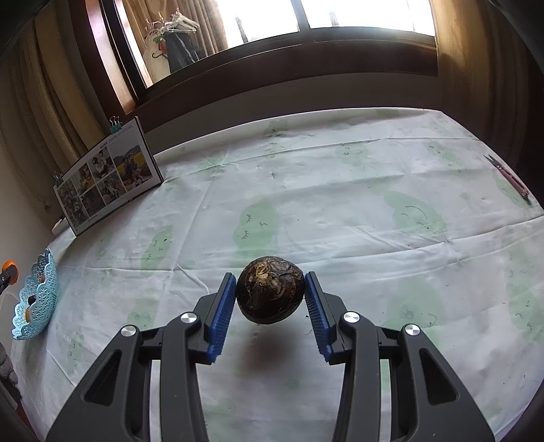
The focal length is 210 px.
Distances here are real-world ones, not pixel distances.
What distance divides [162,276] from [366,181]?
0.770 feet

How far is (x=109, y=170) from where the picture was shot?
1.034 ft

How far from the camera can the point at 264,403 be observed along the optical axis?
0.092m

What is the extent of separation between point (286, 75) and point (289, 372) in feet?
2.225

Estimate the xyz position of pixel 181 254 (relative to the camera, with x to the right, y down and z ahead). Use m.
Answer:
(-0.092, 0.031, 0.202)

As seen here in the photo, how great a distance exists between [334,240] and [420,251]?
0.238 ft

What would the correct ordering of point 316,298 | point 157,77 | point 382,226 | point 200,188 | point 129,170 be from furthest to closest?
point 157,77 > point 129,170 > point 200,188 > point 382,226 > point 316,298

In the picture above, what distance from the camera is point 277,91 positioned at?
1.786 ft

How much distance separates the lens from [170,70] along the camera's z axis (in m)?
1.187

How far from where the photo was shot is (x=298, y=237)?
0.178 m

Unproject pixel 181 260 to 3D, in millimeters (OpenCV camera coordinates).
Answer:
(-90, 37, 197)

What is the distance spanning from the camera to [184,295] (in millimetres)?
165

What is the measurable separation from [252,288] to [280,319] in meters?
0.025

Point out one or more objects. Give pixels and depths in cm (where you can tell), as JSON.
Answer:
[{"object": "dark brown wrinkled round fruit", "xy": [269, 294], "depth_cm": 10.8}, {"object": "orange", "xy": [15, 273]}, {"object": "basket", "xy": [35, 298]}]

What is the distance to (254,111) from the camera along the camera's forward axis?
589mm

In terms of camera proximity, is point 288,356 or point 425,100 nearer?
point 288,356

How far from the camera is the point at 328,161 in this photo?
24.6 cm

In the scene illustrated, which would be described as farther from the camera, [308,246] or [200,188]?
[200,188]
